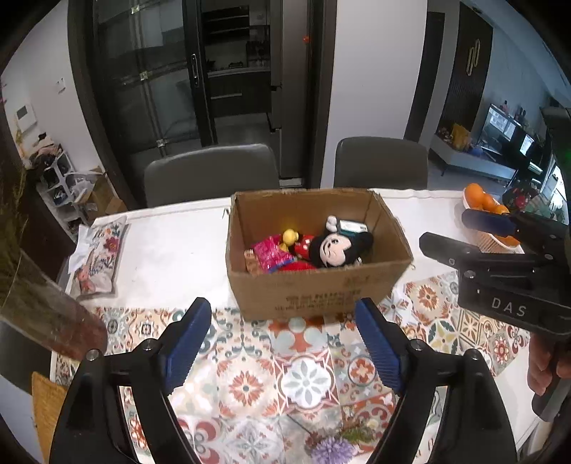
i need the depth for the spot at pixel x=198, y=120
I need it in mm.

1151

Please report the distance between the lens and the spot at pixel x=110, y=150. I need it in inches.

43.4

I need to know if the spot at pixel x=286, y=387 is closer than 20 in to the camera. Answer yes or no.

Yes

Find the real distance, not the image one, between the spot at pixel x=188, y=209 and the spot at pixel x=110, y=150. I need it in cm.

128.3

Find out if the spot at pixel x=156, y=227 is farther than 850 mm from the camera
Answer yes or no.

No

